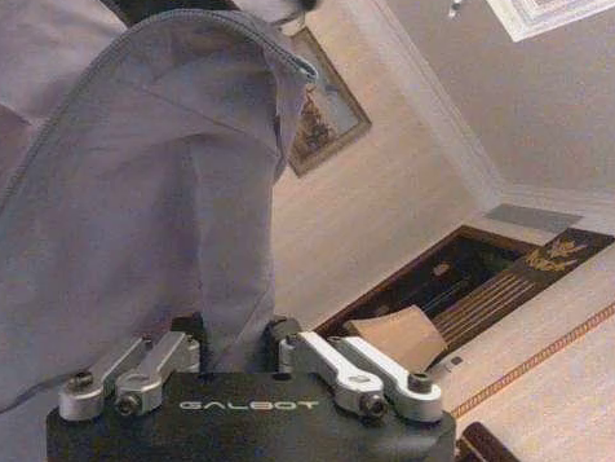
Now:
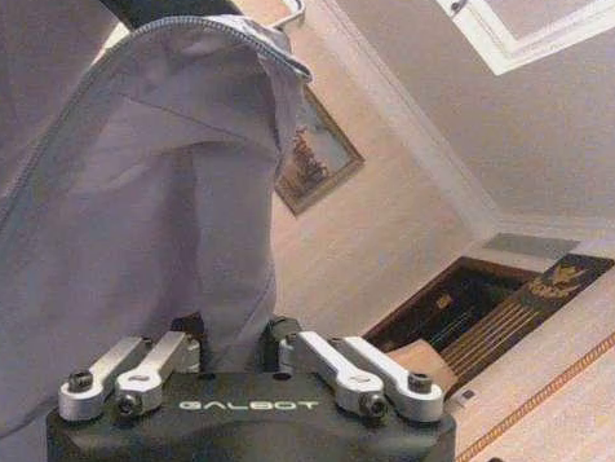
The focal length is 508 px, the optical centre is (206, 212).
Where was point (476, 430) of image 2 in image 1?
[460, 395]
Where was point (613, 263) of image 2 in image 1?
[613, 239]
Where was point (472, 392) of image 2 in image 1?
[460, 359]
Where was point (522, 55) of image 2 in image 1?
[544, 21]
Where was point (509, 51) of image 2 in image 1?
[530, 16]
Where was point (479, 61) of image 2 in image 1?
[498, 27]
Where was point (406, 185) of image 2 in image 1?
[412, 152]
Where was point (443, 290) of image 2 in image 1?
[442, 258]
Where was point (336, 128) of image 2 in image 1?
[346, 90]
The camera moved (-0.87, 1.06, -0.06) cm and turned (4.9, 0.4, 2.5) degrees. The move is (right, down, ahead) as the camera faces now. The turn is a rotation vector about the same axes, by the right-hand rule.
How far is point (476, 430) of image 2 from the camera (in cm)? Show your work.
In image 1: (460, 395)
Lens distortion: small
Without the rotation = (460, 395) rotated by (-4.9, -0.4, -2.5) degrees = (473, 433)
Parallax in x = 473 - 476 = -3 px, too small to triangulate
Estimated depth ≈ 209.1 cm
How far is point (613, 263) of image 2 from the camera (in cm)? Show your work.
In image 1: (613, 239)
Lens distortion: small
Without the rotation = (613, 239) rotated by (-4.9, -0.4, -2.5) degrees = (612, 265)
Parallax in y = 265 - 263 = 2 px, too small to triangulate
Estimated depth ≈ 238.1 cm
